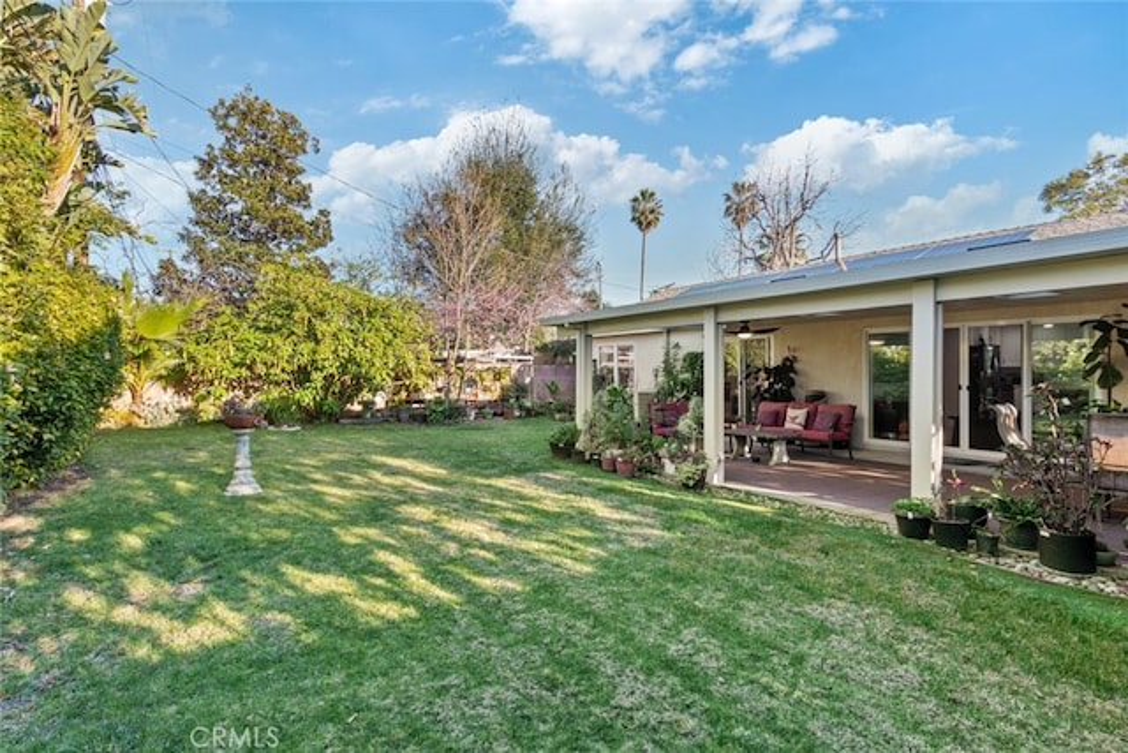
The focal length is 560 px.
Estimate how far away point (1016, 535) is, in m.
4.492
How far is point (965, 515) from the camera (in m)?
4.789
